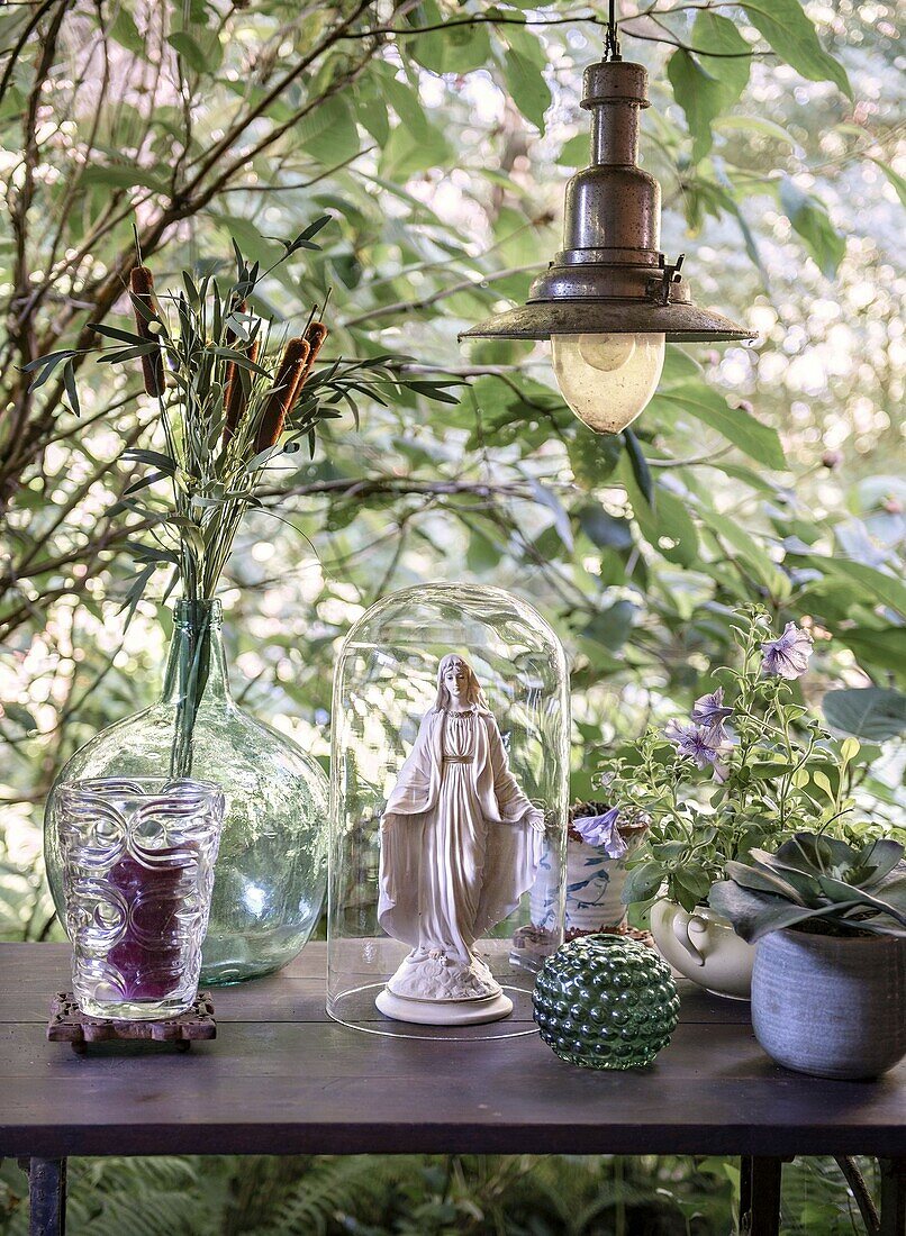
From the camera's point of view, which is nearer: pixel (888,654) or the green bumpy glass ball near (606,1002)? Answer in JSON.
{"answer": "green bumpy glass ball near (606,1002)"}
what is distance of the glass tumbler near (138,889) to the camera
Answer in metres. Answer in JSON.
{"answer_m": 1.31}
i need the depth for the glass demijohn vase near (252,793)
Answer in metres. Answer in JSON.
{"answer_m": 1.44}
The rusty metal stand near (128,1029): less than 3 m from camera? Answer in JSON.
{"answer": true}
